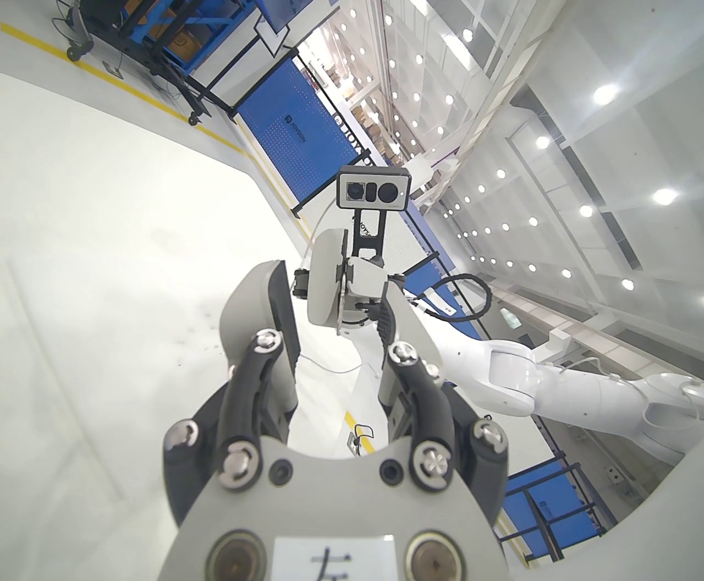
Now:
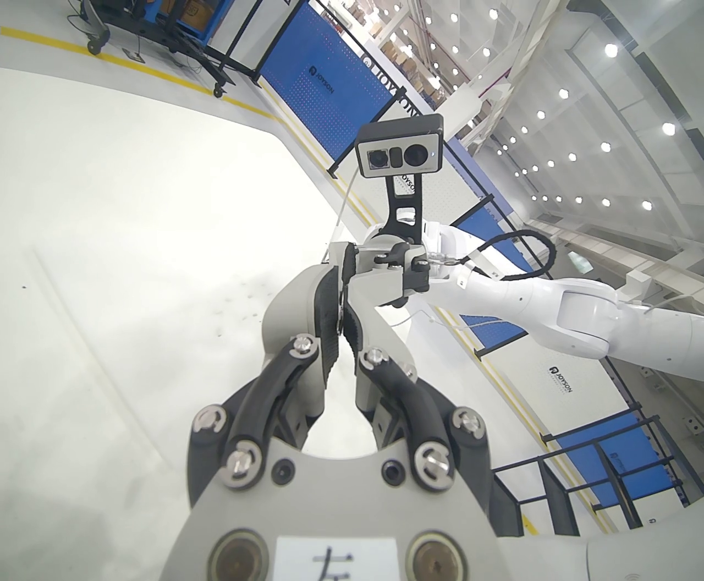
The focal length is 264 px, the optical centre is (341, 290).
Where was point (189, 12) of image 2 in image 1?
[177, 42]
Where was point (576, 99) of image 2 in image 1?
[511, 179]
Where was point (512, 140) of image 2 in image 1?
[457, 206]
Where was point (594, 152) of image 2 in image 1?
[524, 225]
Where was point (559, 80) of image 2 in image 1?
[498, 162]
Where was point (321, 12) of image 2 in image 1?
[301, 69]
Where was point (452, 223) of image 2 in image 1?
[403, 272]
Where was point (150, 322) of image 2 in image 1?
[113, 346]
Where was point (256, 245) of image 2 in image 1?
[223, 278]
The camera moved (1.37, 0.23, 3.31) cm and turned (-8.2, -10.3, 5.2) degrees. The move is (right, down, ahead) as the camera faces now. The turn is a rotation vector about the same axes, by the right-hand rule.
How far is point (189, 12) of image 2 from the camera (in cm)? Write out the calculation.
Same point in image 1: (177, 42)
Lens distortion: too large to triangulate
Depth by eye ≈ 209.5 cm
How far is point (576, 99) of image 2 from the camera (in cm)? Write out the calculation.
Same point in image 1: (511, 179)
Lens distortion: too large to triangulate
Depth by eye ≈ 403.1 cm
